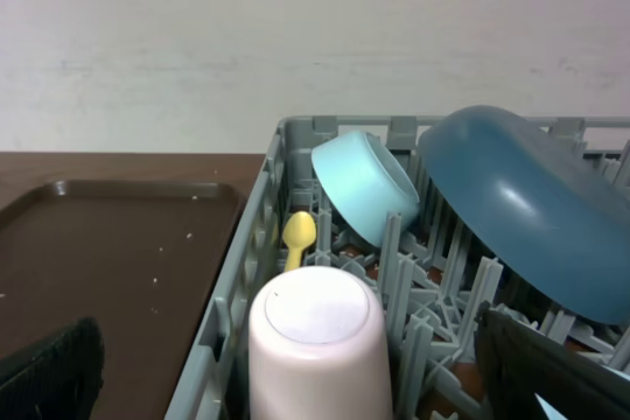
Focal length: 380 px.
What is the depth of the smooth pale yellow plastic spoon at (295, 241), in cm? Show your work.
Physical span ≈ 2.9 cm
Edges: (284, 241), (314, 241)
Apparent span = 314 - 284 = 30 px
Depth = focal length × physical span / apparent span = 380 × 2.9 / 30 = 36.7 cm
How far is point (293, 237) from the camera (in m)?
0.369
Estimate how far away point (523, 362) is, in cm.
7.7
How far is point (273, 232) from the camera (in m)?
0.345
